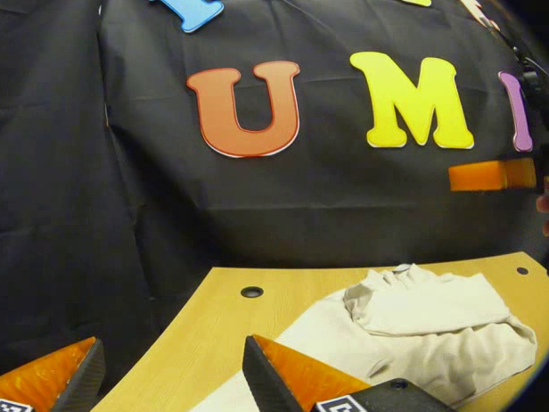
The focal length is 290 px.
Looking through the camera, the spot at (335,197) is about 73.4 cm away.
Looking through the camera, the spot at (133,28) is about 62.9 cm away.
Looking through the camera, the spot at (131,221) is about 72.9 cm away.
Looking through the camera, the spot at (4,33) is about 33.4 cm away.
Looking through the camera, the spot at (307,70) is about 69.0 cm away.
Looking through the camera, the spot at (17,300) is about 43.2 cm away.
